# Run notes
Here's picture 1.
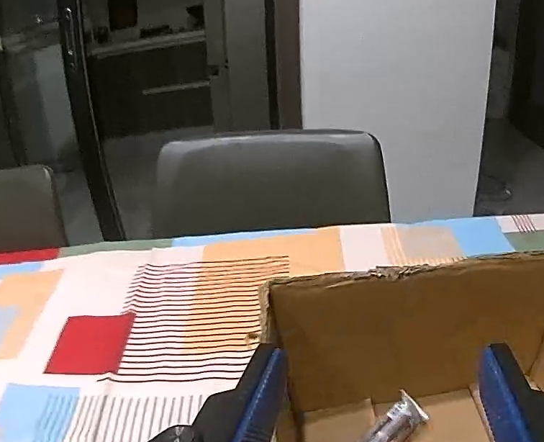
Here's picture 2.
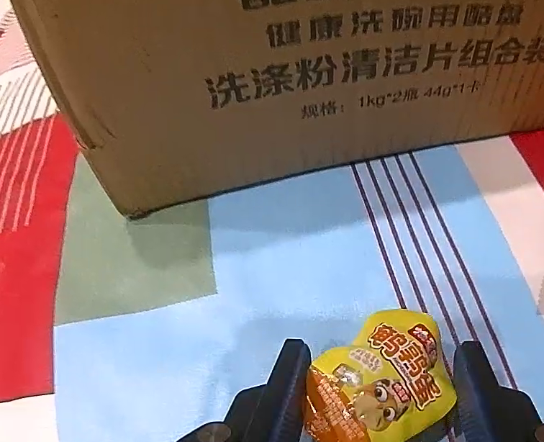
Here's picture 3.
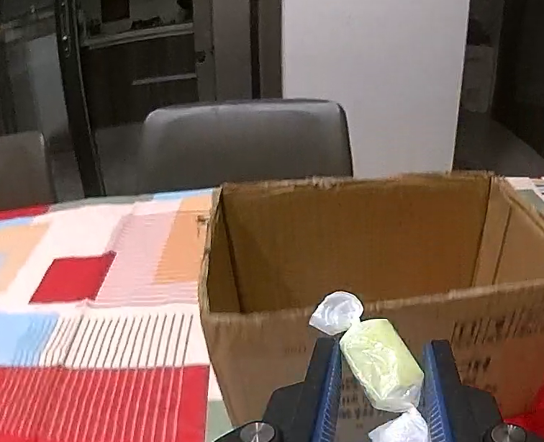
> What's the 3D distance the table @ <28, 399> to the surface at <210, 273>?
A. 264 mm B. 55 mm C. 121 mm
A.
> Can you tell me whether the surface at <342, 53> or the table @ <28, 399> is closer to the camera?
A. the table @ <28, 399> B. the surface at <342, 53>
A.
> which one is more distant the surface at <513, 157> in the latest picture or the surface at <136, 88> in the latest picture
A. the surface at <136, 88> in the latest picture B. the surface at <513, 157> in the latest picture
A.
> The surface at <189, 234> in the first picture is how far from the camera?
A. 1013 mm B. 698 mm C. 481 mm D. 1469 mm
B.
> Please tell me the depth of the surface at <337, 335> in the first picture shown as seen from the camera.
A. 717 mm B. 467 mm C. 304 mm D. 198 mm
C.
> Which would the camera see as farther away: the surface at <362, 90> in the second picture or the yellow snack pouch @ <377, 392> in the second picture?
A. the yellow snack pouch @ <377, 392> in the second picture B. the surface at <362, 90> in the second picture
B.
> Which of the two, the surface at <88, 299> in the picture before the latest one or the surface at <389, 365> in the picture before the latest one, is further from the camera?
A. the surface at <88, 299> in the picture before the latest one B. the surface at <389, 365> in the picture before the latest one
A.
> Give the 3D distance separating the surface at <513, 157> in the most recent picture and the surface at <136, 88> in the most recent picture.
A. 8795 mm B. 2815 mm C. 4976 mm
B.
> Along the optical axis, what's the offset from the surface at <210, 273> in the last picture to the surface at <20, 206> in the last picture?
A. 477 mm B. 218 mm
A.
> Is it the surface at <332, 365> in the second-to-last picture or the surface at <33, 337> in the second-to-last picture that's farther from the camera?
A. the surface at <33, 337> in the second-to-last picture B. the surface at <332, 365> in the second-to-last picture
A.
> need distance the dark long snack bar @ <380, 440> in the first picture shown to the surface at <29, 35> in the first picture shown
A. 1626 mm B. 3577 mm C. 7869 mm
A.
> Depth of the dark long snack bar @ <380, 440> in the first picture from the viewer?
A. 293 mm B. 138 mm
A.
